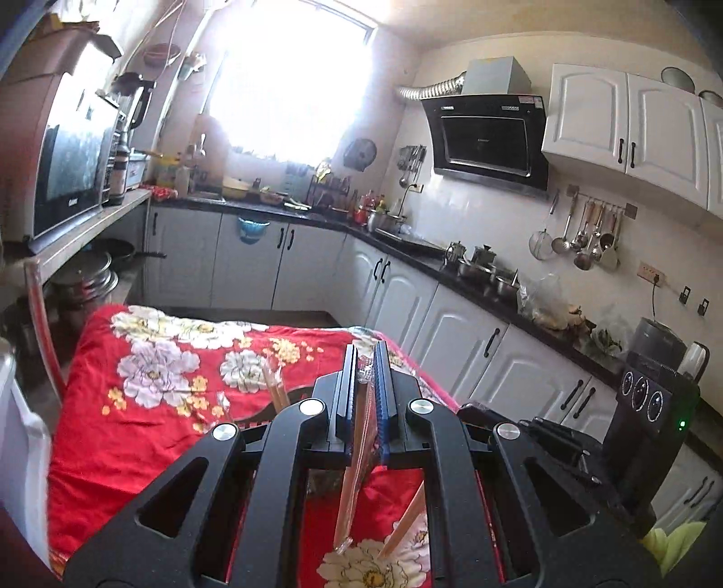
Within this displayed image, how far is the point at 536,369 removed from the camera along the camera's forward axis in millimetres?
821

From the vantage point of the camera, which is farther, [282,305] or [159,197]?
[282,305]

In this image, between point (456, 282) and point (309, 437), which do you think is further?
point (456, 282)

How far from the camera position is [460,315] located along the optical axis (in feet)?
3.643

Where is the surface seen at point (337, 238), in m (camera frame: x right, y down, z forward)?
(-0.150, -0.331, 1.792)

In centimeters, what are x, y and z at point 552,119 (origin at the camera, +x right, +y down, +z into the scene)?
(92.1, -81.6, 91.2)

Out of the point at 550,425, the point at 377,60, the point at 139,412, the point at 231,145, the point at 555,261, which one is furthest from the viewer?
the point at 377,60

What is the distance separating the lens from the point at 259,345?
0.554 meters

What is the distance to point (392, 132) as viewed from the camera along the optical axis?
7.301ft

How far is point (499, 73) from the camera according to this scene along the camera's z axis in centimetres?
110.4

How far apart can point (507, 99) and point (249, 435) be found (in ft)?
5.336

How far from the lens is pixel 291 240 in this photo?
63.89 inches

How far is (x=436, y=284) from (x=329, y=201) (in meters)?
1.247

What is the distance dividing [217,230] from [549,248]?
179.6cm

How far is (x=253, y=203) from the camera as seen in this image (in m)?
1.623

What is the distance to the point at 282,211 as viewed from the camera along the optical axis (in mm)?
1642

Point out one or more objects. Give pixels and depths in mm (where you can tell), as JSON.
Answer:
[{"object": "dark counter", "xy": [474, 289], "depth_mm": 1058}, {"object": "red floral tablecloth", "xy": [135, 433]}, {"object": "clear wrapper", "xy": [358, 452]}]

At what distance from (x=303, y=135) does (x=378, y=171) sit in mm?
741
